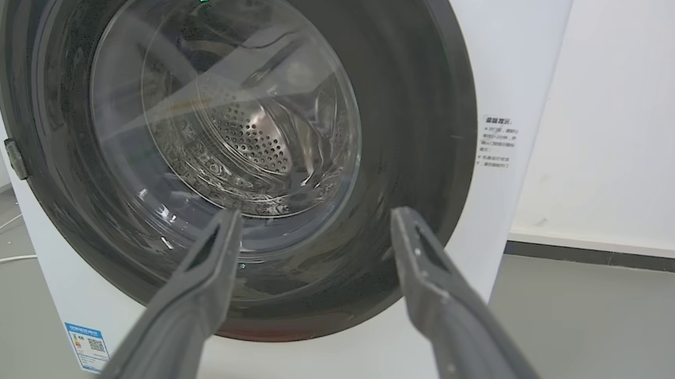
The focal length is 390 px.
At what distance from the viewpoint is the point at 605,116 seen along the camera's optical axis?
887 mm

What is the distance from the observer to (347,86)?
13.93 inches

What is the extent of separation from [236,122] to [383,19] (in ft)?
0.70

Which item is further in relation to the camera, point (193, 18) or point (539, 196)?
point (539, 196)

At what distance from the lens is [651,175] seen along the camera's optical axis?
925mm

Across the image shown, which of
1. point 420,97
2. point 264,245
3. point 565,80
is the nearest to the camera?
point 420,97

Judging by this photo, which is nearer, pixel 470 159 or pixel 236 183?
pixel 470 159

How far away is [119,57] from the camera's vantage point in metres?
0.40

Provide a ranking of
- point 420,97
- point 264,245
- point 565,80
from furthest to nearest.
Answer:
point 565,80
point 264,245
point 420,97

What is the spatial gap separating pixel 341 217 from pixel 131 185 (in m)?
0.26

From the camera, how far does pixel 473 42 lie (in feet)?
1.09

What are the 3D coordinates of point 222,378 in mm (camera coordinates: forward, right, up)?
(576, -180, -293)

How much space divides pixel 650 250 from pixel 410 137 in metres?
0.99

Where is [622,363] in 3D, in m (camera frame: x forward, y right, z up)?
(0.736, 0.536, -0.329)

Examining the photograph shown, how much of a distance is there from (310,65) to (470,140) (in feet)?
0.55

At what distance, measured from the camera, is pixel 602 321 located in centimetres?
84.1

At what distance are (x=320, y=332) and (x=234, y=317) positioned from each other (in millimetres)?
106

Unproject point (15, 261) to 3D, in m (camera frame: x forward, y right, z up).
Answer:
(0.962, -0.875, -0.195)

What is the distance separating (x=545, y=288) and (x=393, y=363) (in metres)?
0.61

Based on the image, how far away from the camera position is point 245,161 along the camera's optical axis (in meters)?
0.47

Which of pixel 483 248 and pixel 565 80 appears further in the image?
pixel 565 80

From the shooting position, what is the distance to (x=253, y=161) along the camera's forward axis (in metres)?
0.46

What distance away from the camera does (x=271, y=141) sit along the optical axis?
448 mm
